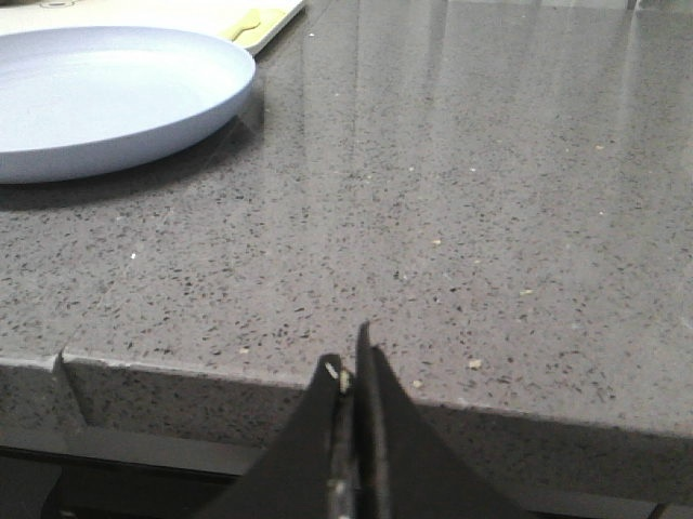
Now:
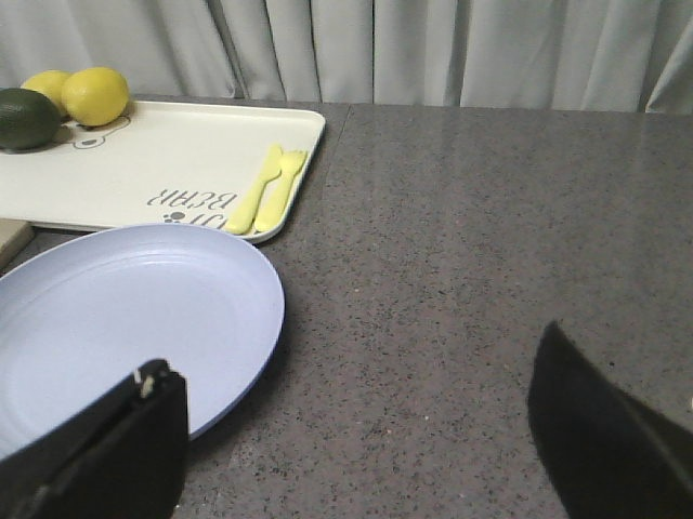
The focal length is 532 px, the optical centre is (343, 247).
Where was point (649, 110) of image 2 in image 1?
[638, 8]
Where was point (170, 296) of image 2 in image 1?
[130, 89]
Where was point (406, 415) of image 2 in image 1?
[388, 168]
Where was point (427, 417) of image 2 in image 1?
[411, 169]
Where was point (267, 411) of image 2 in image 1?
[233, 162]
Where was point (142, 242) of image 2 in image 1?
[103, 45]
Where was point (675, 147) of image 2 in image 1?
[665, 29]
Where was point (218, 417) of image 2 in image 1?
[174, 131]
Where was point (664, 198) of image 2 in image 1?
[658, 54]
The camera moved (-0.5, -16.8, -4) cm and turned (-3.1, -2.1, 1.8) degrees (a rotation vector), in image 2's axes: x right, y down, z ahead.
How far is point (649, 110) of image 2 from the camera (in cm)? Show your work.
In image 1: (638, 8)
Lens distortion: small
With the camera's turn undone = (638, 8) rotated by (3.1, 2.1, -1.8) degrees = (664, -43)
Shift in y = -43 - 110 = -153 px
Pixels from centre = -43 - 247 = -290 px
Depth = (focal length * move down - pixels from centre * move ahead) / shift = (532 * (-16.8) - (-290) * (-4)) / (-153) = (-8937.6 - 1160) / (-153) = -10097.6 / (-153) = 66.0 cm
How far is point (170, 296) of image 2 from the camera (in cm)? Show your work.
In image 1: (130, 89)
Lens distortion: small
With the camera's turn undone = (130, 89) rotated by (3.1, 2.1, -1.8) degrees = (144, 66)
Shift in y = 66 - 296 = -230 px
Pixels from centre = 66 - 247 = -181 px
Depth = (focal length * move down - pixels from centre * move ahead) / shift = (532 * (-16.8) - (-181) * (-4)) / (-230) = (-8937.6 - 724) / (-230) = -9661.6 / (-230) = 42.0 cm
